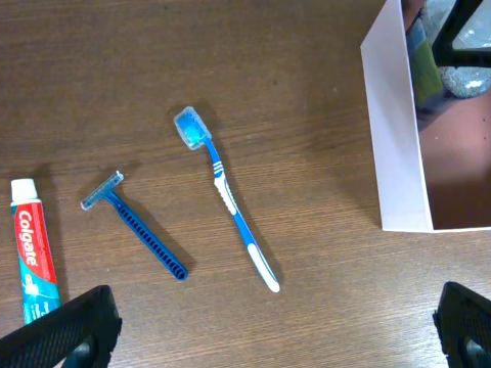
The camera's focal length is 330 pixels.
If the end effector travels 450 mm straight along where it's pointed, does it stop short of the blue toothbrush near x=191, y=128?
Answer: no
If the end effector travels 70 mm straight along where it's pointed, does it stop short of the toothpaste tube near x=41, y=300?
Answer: yes
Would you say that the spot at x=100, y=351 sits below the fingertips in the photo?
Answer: yes
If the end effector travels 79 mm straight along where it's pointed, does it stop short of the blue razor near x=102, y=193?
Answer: yes
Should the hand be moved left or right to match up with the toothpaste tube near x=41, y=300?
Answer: left
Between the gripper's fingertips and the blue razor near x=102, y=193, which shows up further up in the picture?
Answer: the blue razor near x=102, y=193
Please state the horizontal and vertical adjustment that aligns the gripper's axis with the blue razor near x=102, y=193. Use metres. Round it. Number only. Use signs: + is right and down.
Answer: [-0.16, 0.07]
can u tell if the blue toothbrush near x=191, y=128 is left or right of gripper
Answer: left
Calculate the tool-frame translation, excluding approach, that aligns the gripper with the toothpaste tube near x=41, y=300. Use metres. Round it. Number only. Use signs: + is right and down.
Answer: [-0.20, 0.14]
